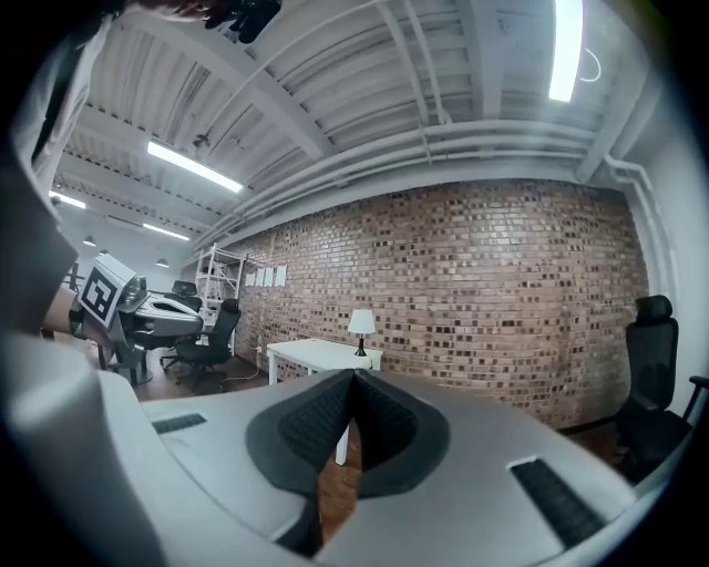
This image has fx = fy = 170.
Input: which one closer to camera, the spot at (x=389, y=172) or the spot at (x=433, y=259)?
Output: The spot at (x=433, y=259).
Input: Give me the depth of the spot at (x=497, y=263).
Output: 1.08 metres.
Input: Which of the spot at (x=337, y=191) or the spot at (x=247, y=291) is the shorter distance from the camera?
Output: The spot at (x=337, y=191).
